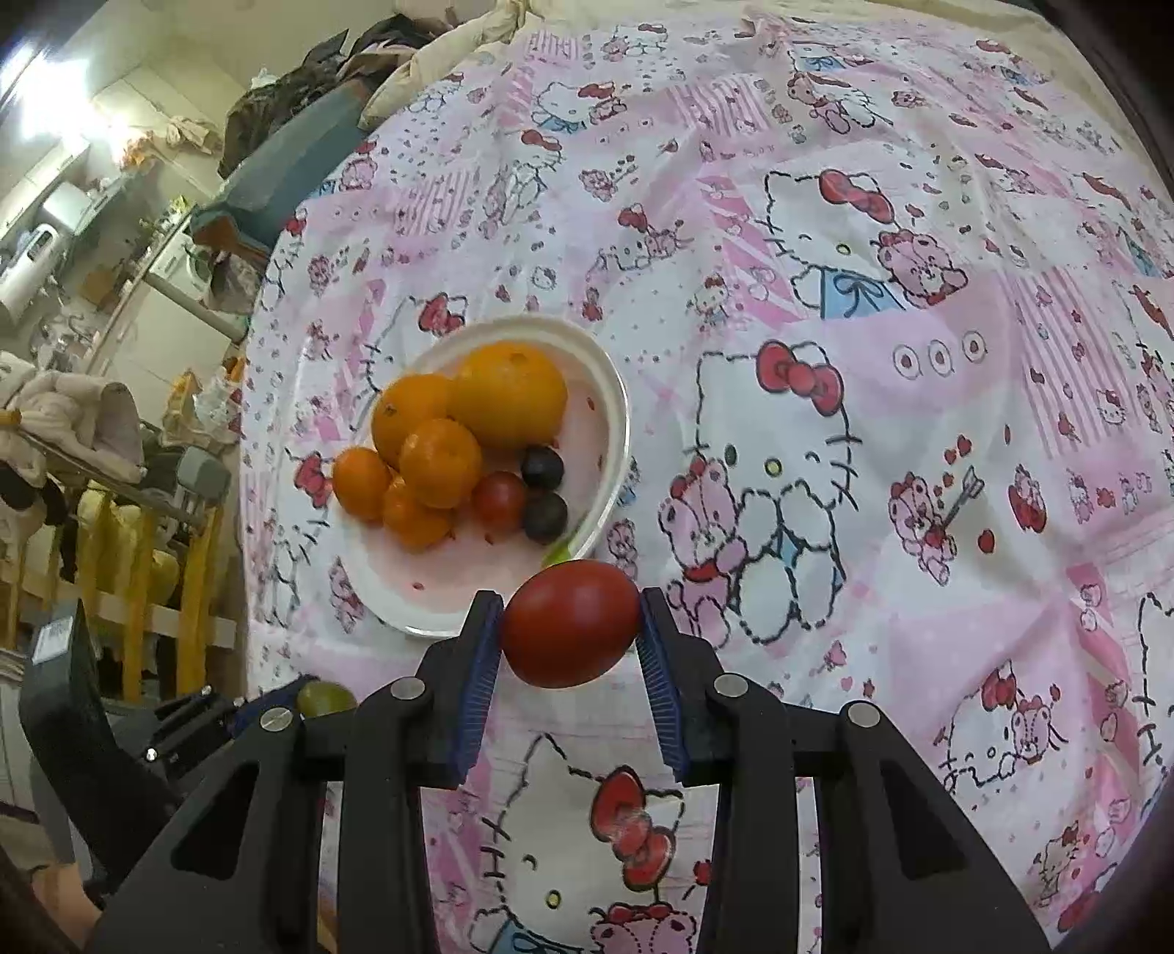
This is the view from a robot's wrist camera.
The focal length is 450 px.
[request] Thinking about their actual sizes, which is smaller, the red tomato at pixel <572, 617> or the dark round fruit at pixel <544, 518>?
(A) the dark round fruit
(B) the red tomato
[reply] A
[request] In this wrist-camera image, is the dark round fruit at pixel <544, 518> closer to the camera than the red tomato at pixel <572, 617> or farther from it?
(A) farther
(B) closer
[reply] A
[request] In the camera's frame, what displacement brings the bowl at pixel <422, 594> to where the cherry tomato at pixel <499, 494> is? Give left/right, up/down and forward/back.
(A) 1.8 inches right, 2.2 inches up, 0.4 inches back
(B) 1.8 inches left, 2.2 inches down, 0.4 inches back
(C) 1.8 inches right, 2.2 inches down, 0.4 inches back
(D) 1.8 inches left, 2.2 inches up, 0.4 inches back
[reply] A
